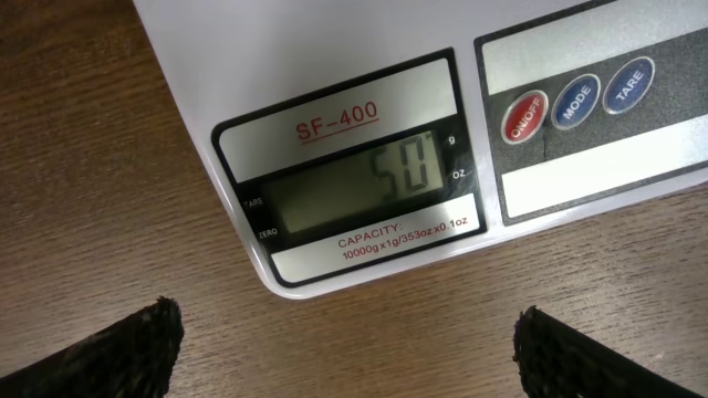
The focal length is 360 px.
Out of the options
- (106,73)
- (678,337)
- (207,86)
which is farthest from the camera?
(678,337)

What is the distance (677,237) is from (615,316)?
1.45 inches

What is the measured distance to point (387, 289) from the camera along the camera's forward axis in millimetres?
134

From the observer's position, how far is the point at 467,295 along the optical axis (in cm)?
13.5

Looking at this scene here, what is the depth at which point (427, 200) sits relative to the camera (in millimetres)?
108

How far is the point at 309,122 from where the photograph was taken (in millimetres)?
97

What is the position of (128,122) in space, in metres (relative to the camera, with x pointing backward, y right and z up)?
(-0.117, -0.074, 0.025)

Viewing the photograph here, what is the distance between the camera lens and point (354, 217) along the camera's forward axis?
108mm

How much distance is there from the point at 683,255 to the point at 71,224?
0.729 feet

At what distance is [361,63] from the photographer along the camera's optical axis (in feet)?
0.30

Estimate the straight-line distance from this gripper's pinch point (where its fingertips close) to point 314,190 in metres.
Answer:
0.04

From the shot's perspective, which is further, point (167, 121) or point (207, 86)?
point (167, 121)

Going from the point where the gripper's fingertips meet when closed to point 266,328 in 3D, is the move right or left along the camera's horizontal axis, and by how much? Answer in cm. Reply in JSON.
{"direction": "left", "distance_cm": 3.3}

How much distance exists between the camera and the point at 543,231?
129 mm

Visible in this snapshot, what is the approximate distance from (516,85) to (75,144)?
0.14 meters

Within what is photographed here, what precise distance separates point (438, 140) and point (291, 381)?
0.11m

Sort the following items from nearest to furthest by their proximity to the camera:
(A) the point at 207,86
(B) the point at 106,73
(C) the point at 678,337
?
(A) the point at 207,86 → (B) the point at 106,73 → (C) the point at 678,337

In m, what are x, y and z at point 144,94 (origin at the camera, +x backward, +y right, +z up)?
(-0.115, -0.068, 0.034)

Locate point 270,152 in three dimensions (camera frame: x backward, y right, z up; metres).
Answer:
(-0.099, -0.023, 0.013)

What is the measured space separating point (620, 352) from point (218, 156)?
0.17 metres

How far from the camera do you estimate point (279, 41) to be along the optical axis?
0.293 feet

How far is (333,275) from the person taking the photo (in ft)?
0.38

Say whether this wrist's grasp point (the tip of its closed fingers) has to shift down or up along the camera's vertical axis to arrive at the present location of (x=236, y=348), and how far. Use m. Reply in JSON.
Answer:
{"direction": "down", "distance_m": 0.025}

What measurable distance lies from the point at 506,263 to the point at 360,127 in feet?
0.25

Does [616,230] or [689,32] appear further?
[616,230]

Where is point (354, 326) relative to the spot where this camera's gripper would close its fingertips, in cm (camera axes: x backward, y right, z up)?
(-4.2, 0.1, -1.5)

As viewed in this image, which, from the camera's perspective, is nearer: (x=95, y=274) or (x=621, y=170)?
(x=621, y=170)
